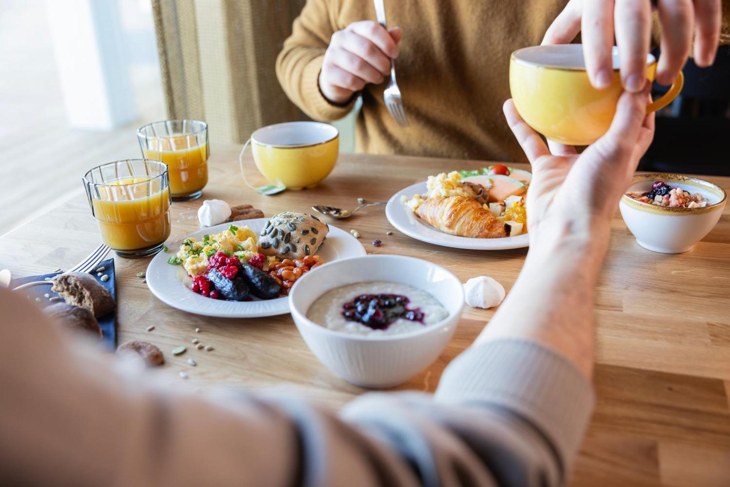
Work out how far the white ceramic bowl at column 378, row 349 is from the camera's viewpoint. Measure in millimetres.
700 mm

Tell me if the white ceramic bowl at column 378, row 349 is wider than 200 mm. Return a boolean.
false

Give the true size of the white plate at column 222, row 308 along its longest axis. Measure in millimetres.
221 mm

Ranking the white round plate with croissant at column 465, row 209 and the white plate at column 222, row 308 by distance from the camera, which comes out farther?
the white round plate with croissant

